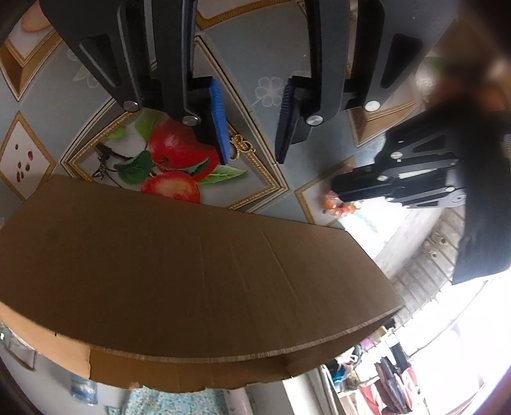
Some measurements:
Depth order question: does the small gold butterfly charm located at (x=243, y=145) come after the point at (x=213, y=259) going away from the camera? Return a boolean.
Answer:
true
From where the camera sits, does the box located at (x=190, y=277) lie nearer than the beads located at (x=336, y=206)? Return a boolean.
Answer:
true
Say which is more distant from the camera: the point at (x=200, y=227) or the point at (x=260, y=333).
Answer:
the point at (x=200, y=227)
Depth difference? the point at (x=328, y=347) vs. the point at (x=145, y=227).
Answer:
0.079m
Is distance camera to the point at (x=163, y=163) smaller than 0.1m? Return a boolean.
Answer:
false
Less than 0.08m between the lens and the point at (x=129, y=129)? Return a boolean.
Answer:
false
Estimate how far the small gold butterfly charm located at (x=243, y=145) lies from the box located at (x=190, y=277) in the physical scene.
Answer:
0.098m
